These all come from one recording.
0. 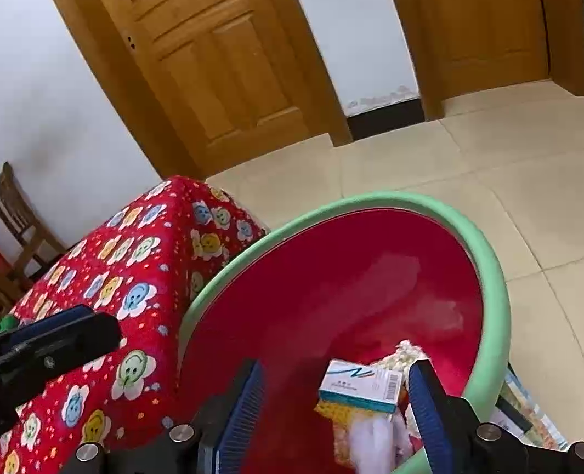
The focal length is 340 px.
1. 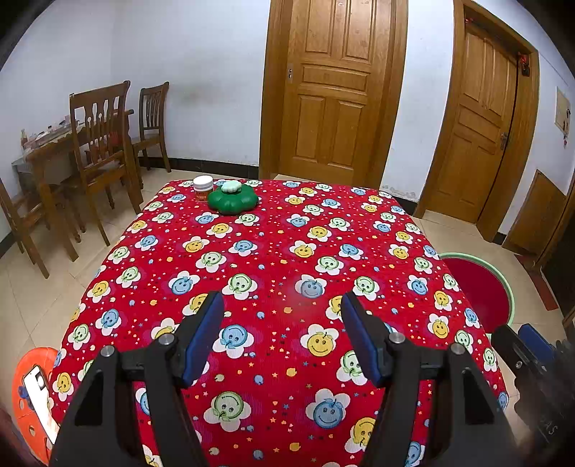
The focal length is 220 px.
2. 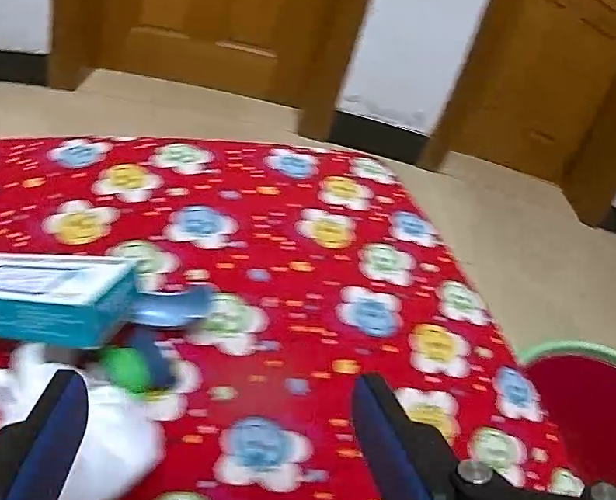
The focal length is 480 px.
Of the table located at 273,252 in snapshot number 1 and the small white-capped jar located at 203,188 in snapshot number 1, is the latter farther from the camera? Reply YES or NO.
YES.
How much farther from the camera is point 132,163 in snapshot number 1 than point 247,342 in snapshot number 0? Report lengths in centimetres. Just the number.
88.9
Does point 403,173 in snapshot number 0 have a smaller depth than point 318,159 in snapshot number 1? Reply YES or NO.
YES.
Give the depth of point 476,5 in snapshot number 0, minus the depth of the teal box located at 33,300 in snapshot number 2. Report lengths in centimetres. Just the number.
104.8
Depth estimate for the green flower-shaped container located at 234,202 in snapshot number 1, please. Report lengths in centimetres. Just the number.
37.5
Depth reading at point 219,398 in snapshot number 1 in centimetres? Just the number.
14.9
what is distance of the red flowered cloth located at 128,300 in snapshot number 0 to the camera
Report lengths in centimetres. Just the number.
25.5
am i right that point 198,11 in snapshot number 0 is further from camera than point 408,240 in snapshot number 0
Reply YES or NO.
YES.
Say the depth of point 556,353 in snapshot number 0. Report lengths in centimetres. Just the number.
51.7
